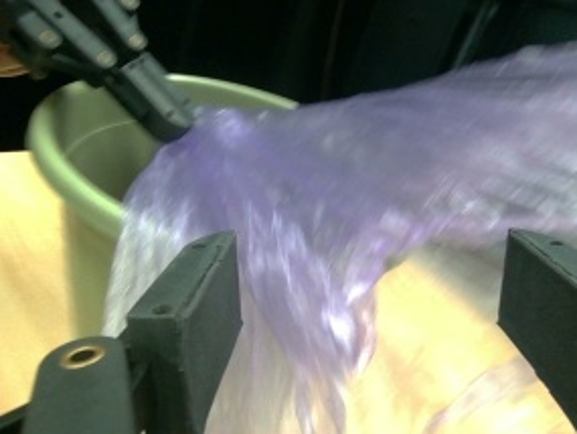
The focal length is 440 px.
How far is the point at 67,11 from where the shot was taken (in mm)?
212

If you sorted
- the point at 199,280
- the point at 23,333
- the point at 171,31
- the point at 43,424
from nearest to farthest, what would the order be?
the point at 43,424, the point at 199,280, the point at 23,333, the point at 171,31

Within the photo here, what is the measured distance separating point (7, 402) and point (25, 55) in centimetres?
22.5

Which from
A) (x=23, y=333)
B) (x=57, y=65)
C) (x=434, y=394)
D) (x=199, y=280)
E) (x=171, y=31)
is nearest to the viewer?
(x=199, y=280)

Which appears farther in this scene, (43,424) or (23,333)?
(23,333)

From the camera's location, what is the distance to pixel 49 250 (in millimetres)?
427

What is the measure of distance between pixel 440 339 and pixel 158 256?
15.21 inches

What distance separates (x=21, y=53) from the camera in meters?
0.201

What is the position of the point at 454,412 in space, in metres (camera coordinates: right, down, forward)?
(0.154, 0.182, 0.391)

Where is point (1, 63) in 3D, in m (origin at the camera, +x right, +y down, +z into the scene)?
(-0.148, -0.079, 0.244)

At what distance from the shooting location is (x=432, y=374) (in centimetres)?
42.6

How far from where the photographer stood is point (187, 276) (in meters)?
0.083

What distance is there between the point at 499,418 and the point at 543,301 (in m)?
0.393

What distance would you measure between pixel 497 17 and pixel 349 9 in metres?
0.794

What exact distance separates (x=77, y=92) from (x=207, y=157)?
0.096 meters

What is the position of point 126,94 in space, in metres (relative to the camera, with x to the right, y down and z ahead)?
(-0.076, -0.058, 0.218)

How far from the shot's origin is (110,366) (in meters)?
0.064

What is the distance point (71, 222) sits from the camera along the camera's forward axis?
217mm

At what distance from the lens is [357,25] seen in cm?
155.9

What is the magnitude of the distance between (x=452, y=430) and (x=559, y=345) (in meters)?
0.355

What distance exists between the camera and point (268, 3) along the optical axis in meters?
1.450

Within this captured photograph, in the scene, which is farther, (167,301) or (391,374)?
(391,374)

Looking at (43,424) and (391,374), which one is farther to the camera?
(391,374)
